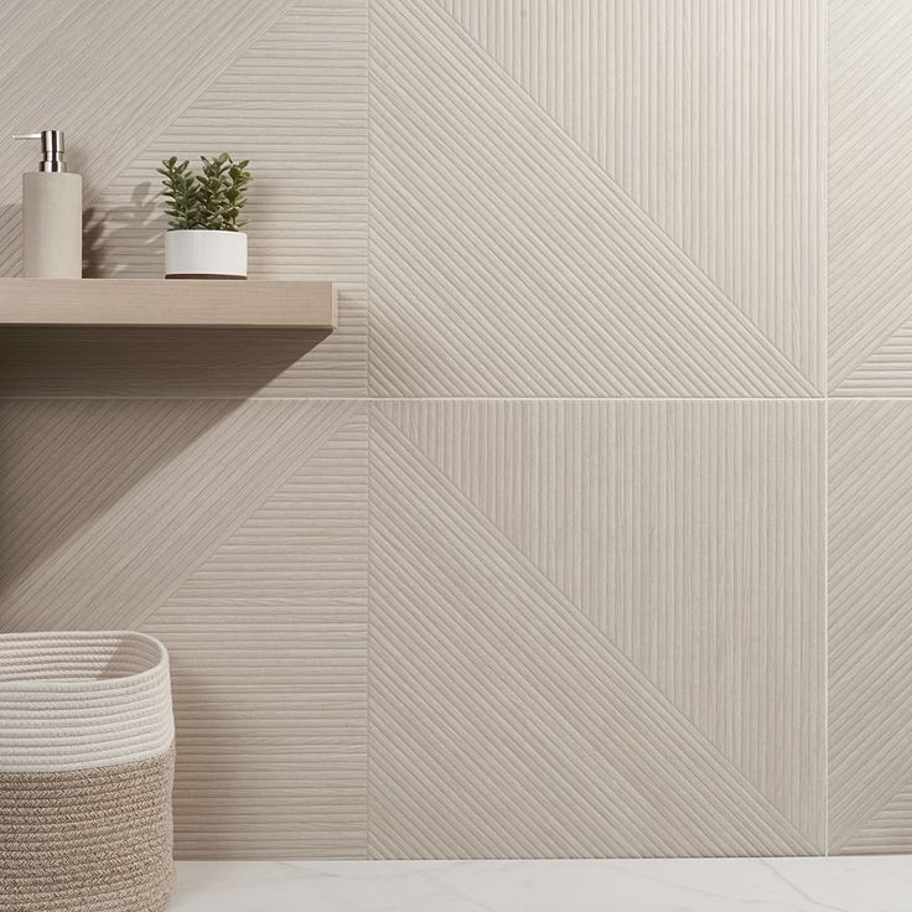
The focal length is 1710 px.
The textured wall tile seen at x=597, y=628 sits 226 cm from the camera.
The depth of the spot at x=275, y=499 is 225 cm.
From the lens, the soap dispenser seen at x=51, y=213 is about 214 cm away.
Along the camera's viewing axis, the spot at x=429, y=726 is 225 cm out.
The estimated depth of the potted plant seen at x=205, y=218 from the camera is 216 cm.
